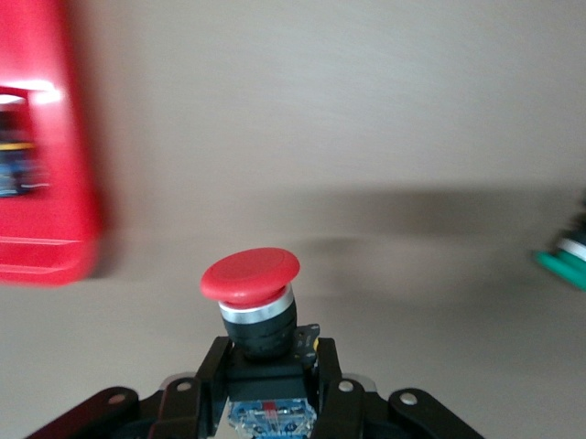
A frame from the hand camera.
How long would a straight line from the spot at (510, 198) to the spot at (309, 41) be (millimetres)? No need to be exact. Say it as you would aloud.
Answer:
One hundred forty-three millimetres
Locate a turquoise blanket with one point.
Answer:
No turquoise blanket in this image
